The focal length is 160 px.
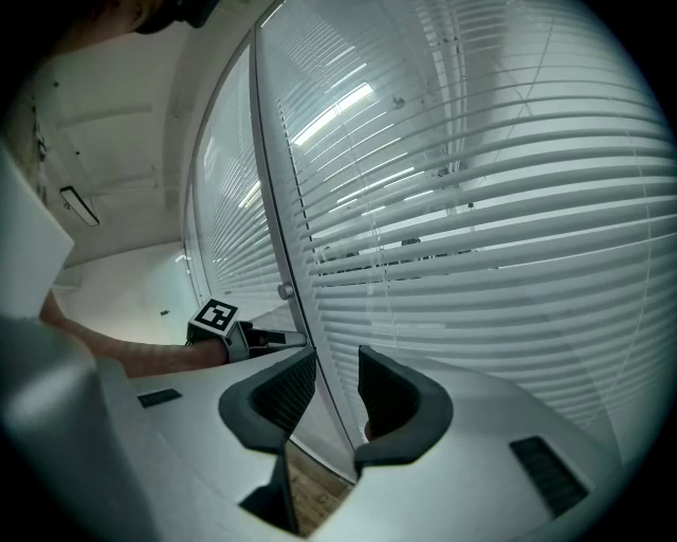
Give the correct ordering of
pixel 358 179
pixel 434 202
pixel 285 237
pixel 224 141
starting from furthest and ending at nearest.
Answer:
pixel 224 141, pixel 285 237, pixel 358 179, pixel 434 202

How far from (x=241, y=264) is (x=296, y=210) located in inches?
13.47

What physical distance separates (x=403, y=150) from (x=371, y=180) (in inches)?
2.19

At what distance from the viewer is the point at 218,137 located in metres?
0.497

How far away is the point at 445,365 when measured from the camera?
0.181m

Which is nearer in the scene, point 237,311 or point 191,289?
point 237,311

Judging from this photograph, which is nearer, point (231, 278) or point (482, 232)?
point (482, 232)

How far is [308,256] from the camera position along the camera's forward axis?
29.7 centimetres

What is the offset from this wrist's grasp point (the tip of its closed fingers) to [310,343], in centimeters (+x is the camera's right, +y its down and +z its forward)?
(-4.5, 10.0, 19.4)

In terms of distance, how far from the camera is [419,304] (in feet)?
0.638

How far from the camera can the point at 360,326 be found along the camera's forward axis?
26.2 centimetres

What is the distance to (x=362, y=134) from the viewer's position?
0.609ft

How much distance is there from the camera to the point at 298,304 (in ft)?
0.963

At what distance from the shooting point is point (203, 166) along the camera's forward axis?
26.99 inches

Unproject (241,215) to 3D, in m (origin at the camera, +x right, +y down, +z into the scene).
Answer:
(-0.285, -0.156, 0.430)

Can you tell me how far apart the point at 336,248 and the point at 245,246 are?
1.114ft

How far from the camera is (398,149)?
0.166m

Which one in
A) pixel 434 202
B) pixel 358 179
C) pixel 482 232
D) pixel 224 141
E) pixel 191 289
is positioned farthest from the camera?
pixel 191 289

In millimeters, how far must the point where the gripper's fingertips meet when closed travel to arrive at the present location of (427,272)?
147

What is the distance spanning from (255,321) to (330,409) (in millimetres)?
387

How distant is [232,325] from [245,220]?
1.062 feet

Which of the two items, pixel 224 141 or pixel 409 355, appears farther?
pixel 224 141

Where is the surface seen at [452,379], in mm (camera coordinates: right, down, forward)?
(170, 165, 176)

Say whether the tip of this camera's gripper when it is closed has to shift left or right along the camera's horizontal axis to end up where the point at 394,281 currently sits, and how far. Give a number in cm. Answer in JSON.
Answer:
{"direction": "right", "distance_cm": 8.6}

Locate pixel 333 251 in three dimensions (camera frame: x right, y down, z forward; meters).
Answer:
(-0.005, -0.026, 0.264)

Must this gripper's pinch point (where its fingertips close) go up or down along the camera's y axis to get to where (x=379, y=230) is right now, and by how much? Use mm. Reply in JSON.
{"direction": "up", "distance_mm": 103}

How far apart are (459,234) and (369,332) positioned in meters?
0.196
